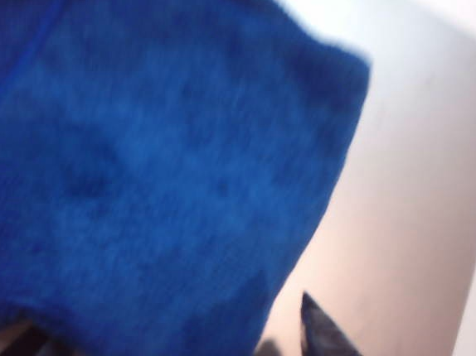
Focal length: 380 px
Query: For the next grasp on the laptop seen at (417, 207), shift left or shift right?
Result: Right
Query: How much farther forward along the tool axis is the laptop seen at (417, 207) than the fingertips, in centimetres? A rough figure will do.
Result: About 8 cm
